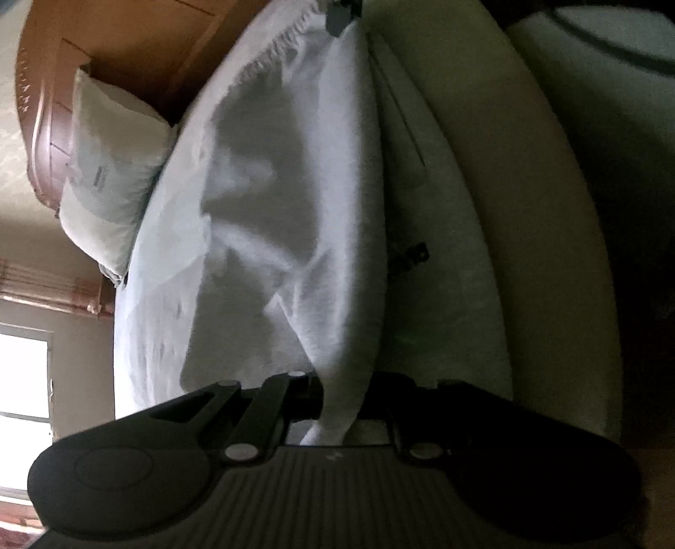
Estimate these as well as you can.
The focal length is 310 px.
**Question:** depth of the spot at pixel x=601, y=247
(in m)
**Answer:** It's 0.085 meters away.

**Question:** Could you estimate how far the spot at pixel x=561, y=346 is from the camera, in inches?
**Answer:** About 3.7 inches.

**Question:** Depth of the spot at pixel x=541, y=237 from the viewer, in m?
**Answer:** Looks like 0.103 meters.

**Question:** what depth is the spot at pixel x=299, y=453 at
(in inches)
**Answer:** The camera is 2.4 inches from the spot at pixel x=299, y=453.

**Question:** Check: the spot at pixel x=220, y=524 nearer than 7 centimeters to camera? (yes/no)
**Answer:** Yes

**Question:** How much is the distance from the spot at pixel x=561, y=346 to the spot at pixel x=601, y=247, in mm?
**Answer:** The distance is about 41 millimeters.

